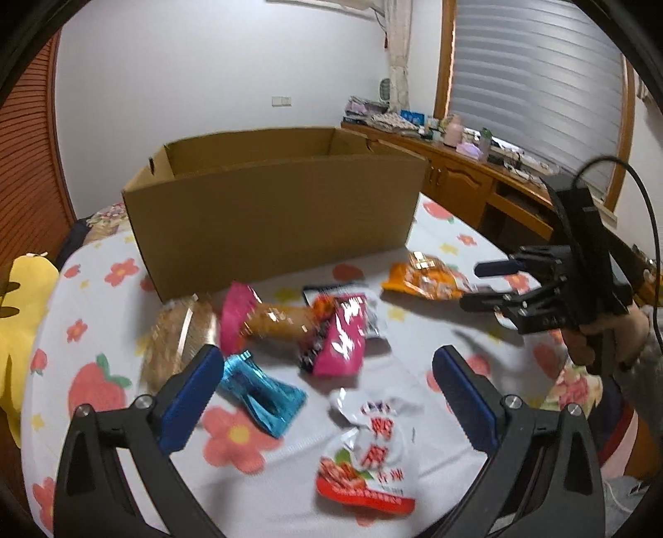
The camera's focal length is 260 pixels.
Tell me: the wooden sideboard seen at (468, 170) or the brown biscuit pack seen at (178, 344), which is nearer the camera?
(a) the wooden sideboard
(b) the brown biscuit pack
b
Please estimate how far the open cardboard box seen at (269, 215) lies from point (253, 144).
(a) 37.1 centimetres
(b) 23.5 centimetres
b
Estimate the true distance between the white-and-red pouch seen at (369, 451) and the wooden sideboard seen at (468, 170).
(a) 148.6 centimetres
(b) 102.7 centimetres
a
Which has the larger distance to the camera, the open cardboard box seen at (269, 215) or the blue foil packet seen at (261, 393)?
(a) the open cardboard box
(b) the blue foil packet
a
